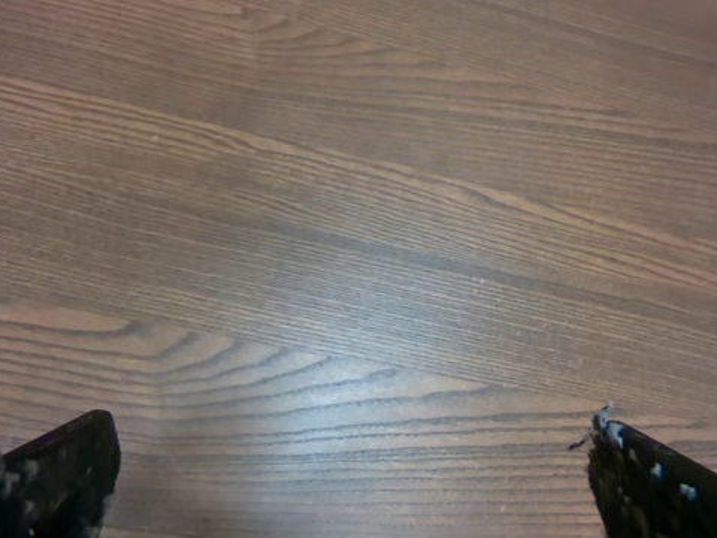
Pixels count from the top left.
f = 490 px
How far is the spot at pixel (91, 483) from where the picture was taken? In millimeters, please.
87
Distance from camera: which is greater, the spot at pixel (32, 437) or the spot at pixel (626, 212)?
spot at pixel (626, 212)
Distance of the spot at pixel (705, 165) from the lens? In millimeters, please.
467
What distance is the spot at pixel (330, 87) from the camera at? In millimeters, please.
410
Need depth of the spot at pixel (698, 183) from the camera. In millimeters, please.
458
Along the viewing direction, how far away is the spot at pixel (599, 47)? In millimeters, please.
491
